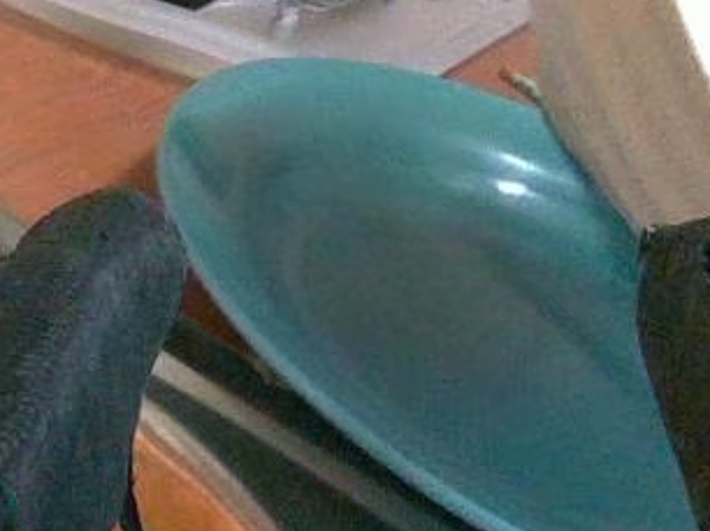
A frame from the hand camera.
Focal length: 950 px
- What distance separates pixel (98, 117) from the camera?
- 31.0 cm
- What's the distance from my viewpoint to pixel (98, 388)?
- 7.4 cm
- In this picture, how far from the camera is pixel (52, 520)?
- 6.6 cm
